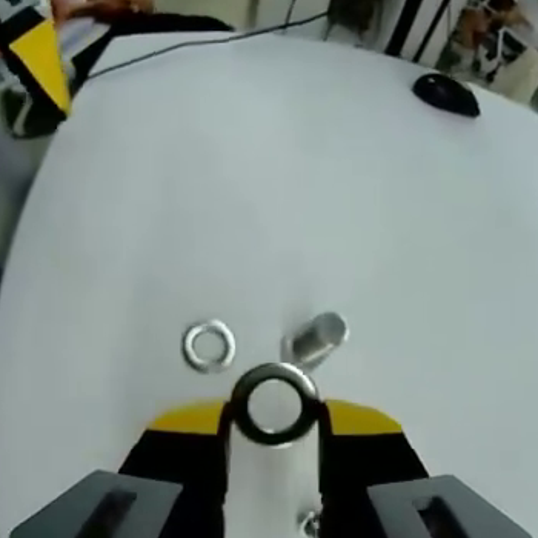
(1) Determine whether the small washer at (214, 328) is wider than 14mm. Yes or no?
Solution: Yes.
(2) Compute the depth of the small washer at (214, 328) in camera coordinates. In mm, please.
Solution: 212mm.
